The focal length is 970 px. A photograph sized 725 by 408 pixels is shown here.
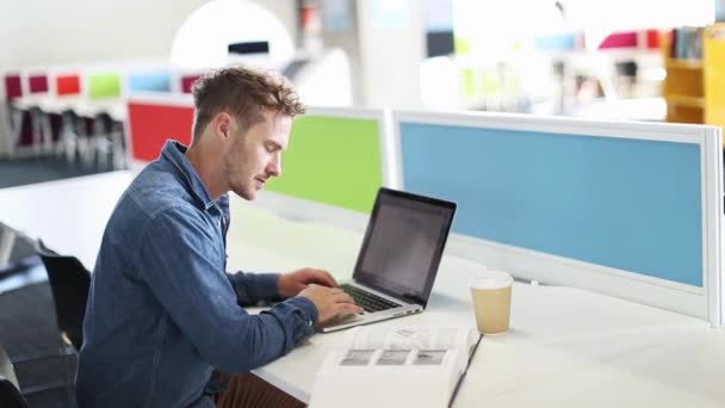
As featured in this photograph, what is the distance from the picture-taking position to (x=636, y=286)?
202cm

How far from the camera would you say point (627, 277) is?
2041 millimetres

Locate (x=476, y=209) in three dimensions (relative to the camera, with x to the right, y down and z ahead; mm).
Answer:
(288, 14, 2445)

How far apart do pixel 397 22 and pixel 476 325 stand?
24.3 ft

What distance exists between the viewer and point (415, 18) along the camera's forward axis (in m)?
9.04

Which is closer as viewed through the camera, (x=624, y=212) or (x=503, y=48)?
(x=624, y=212)

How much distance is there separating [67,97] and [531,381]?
885 centimetres

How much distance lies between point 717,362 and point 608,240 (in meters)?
0.49

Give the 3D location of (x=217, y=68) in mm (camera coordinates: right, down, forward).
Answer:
(-282, -264, 1886)

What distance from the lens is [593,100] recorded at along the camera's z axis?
11148 mm

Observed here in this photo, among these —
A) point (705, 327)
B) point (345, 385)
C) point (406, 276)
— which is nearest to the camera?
point (345, 385)

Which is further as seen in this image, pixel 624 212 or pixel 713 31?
pixel 713 31

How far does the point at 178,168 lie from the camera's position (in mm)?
1834

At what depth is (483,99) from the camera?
11.4 m

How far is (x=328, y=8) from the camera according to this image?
10.9m

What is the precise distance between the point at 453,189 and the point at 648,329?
0.80 m

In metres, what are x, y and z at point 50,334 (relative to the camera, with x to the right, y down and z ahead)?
(-1.37, 0.57, 4.25)

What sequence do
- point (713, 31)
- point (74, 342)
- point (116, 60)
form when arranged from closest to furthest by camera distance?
point (74, 342), point (713, 31), point (116, 60)

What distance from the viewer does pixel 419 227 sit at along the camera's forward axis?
7.11 ft

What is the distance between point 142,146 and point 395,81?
5.26m

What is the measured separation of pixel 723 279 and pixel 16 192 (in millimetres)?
2895

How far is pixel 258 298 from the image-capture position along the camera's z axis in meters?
2.18

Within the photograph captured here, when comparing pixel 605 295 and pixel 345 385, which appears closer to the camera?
pixel 345 385
